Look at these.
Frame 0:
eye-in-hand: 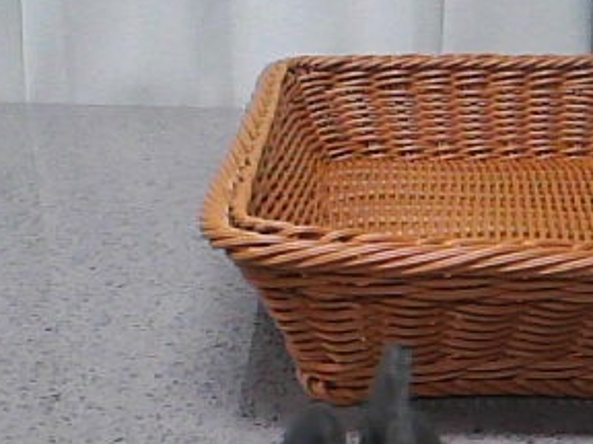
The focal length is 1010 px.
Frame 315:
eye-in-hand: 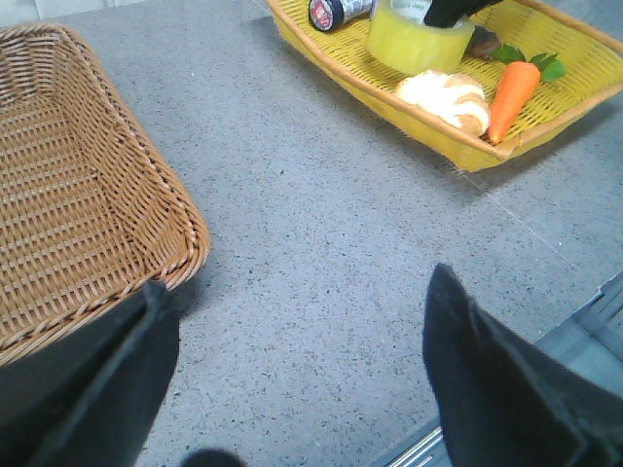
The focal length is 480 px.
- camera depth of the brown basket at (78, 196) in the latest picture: 38.8 cm.
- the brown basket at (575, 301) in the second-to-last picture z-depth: 29.8 cm.
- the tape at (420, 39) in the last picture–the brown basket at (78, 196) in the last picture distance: 35.6 cm.
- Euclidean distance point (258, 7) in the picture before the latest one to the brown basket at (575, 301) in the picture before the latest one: 51.7 cm.
